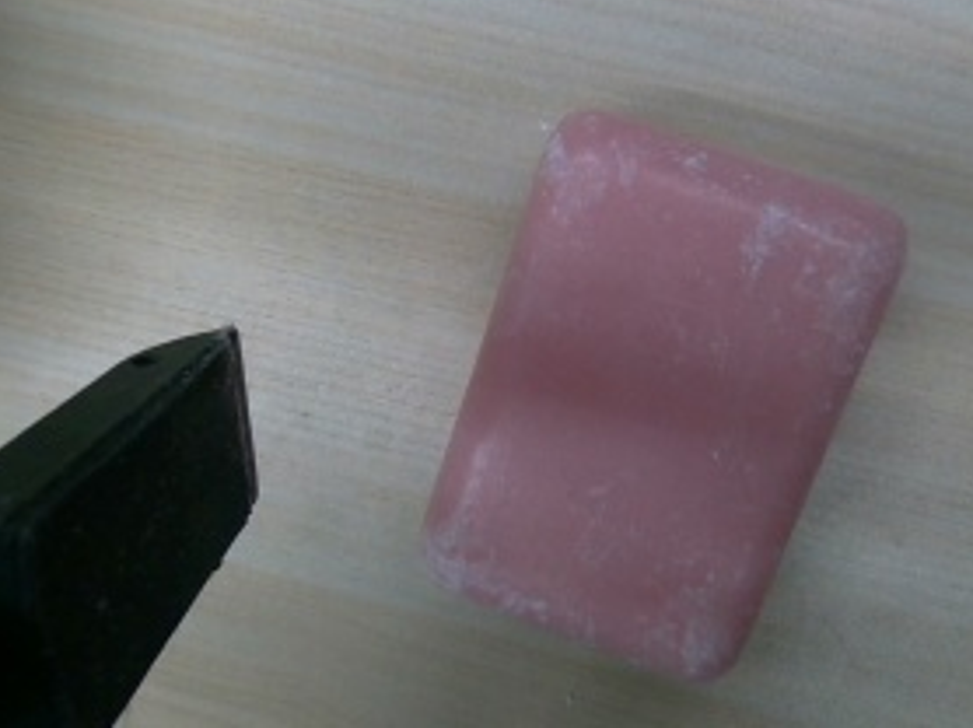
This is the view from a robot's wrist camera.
depth of the pink soap bar (metres): 0.109
the pink soap bar size along longest axis (metres): 0.075
the pink soap bar aperture needed (metres): 0.052
